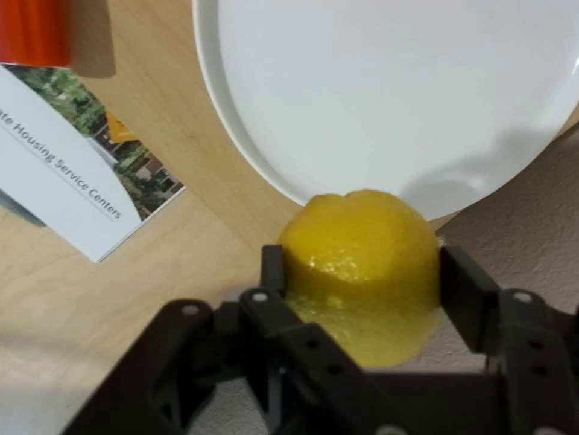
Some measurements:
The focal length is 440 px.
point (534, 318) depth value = 11.4 cm
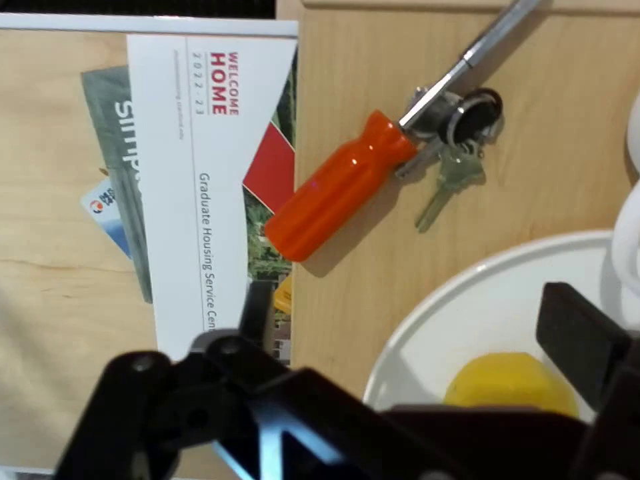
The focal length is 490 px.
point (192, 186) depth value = 30.2 cm
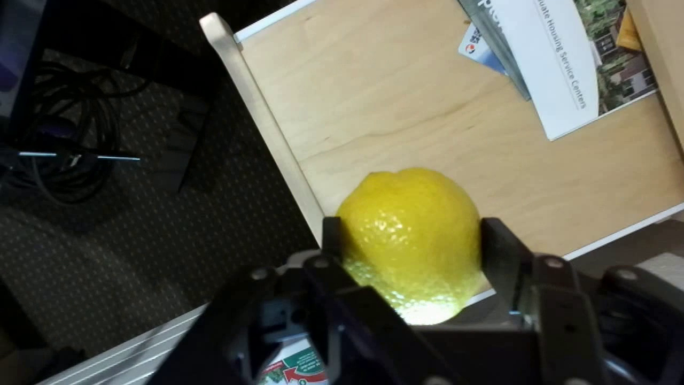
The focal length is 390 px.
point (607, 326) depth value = 11.5 cm
